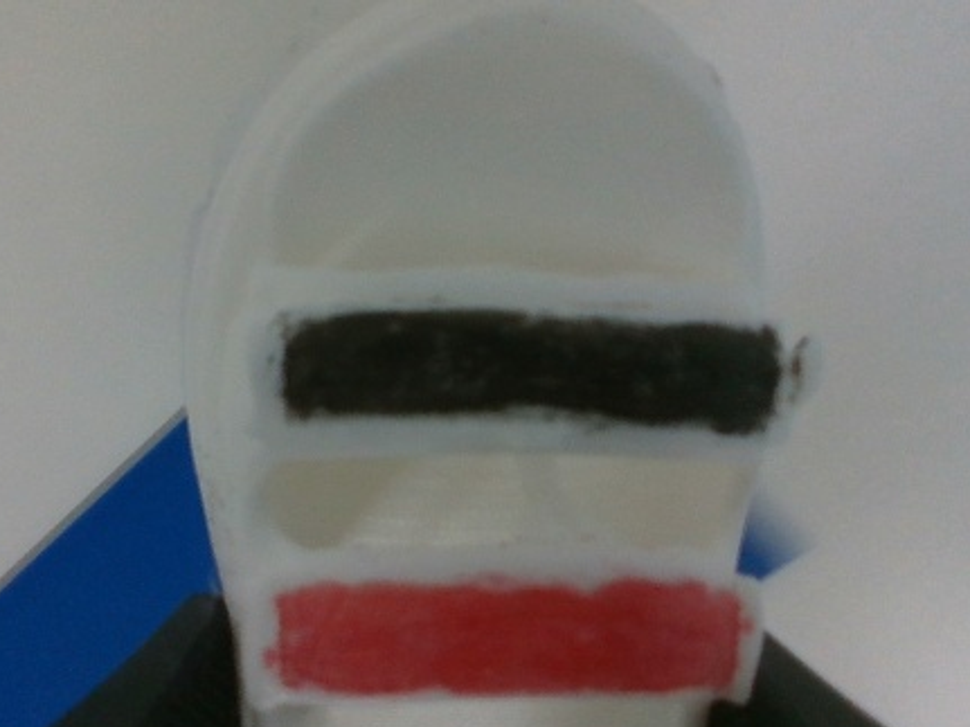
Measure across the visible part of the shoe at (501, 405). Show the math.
Physical size ≈ 11.6 cm
Opposite edges: (187, 405), (791, 405)
Apparent size = 791 - 187 = 604 px
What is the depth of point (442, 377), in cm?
8.8
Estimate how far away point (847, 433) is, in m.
0.193
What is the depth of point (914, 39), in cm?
17.3
